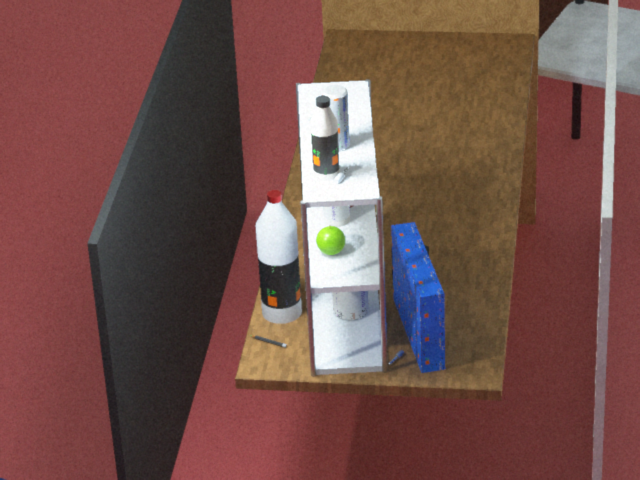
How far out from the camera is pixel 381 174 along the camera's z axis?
5109mm

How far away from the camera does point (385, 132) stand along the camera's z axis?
207.48 inches

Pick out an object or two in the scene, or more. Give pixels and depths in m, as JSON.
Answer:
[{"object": "box", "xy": [418, 297], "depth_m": 4.358}]

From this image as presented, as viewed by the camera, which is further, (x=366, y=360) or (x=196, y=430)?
(x=196, y=430)

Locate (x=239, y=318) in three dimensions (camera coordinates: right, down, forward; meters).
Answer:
(-0.217, 0.212, 5.689)

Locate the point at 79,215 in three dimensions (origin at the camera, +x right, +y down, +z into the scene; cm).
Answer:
(-70.2, -7.1, 614.6)

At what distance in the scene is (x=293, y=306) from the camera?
460.7 centimetres

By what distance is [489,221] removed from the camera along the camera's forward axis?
16.136 ft

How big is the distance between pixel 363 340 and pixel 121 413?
0.55 metres

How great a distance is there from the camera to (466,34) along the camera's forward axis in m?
5.67

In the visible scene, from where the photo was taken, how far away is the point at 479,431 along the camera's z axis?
17.221 ft

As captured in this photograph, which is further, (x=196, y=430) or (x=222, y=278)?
(x=222, y=278)

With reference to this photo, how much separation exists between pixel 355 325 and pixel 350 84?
1.726ft

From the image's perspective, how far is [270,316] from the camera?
4.62 meters

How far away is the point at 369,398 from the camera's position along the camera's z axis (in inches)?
211.71

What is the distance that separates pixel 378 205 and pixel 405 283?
0.32 meters

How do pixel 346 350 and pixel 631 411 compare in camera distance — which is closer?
pixel 346 350

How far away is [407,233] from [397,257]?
2.24 inches
